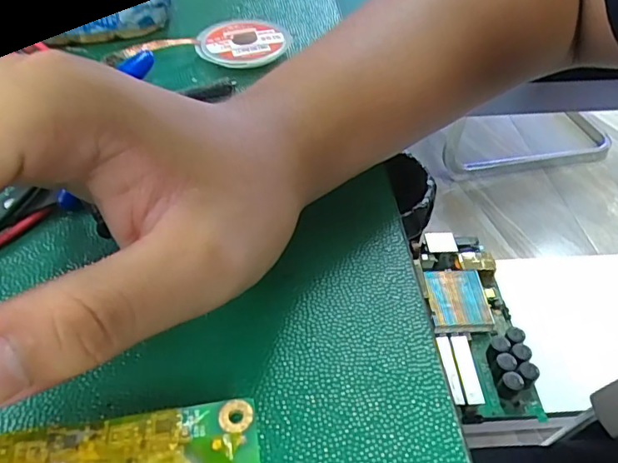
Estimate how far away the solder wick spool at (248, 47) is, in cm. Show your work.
Endpoints: (194, 44), (290, 44)
True size ≈ 5.4 cm
Size in the image = 290 - 194 = 96 px
Focal length ≈ 520 px
Depth = focal length · true size / size in the image = 520 · 5.4 / 96 = 29.2 cm
